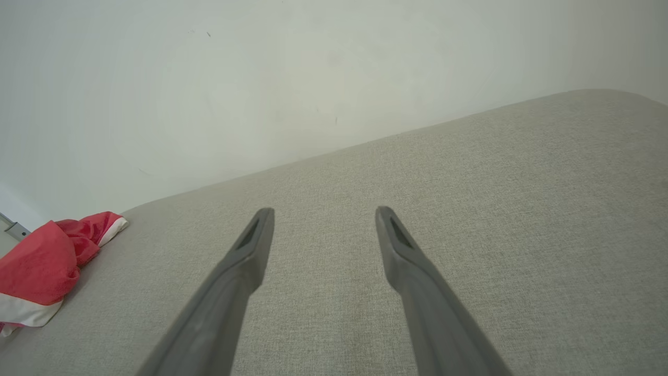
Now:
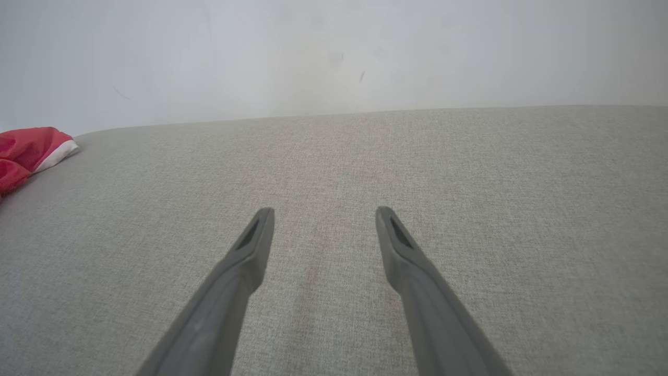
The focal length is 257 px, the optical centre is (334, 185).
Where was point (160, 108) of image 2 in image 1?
[181, 178]
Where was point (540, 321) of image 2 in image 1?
[450, 260]
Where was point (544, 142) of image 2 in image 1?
[464, 146]
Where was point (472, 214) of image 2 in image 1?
[411, 206]
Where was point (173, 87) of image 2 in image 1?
[189, 160]
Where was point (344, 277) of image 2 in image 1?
[334, 262]
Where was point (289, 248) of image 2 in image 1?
[298, 253]
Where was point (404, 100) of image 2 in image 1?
[373, 131]
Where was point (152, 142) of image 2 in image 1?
[185, 206]
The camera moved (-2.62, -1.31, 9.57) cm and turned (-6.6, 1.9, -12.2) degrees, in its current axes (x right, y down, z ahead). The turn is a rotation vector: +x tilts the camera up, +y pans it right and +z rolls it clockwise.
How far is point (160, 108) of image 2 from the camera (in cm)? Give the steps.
Same point in image 1: (181, 178)
Lens distortion: small
Corrected for the turn = (181, 178) rotated by (6.6, -1.9, 12.2) degrees = (175, 113)
Shift in x = 175 - 160 = 15 px
Pixels from centre = 175 - 334 = -159 px
Depth = (focal length · move right - pixels from centre · move ahead) / shift = (257 · (-2.62) - (-159) · 9.57) / 15 = (-673.34 - (-1521.63)) / 15 = 848.29 / 15 = 56.6 cm
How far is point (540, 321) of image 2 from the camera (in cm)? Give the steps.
Same point in image 1: (450, 260)
Lens distortion: too large to triangulate
Depth ≈ 12.2 cm
